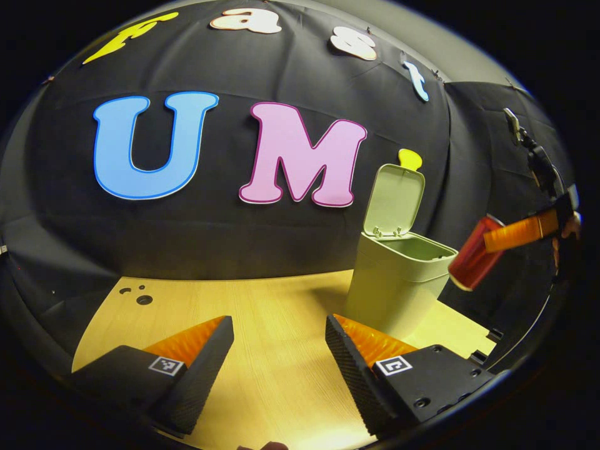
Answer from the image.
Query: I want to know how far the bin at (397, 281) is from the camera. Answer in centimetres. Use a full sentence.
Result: In this image, the depth of the bin at (397, 281) is roughly 34.1 centimetres.
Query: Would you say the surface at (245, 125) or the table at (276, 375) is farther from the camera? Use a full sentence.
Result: Measured from the camera, the farther of the surface at (245, 125) and the table at (276, 375) is the surface at (245, 125).
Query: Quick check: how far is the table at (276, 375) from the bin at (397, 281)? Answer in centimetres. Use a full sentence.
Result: The bin at (397, 281) lies at a distance from the table at (276, 375) of about 31.8 centimetres.
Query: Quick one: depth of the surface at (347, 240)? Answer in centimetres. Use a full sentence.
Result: Along the camera's viewing axis, the surface at (347, 240) is 70.0 centimetres out.
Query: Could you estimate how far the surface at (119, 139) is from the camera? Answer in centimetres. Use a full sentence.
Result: In this image, the depth of the surface at (119, 139) is roughly 27.4 centimetres.
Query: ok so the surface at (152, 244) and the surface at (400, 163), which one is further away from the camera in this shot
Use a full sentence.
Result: Of the surface at (152, 244) and the surface at (400, 163), the more remote from the camera is the surface at (400, 163).
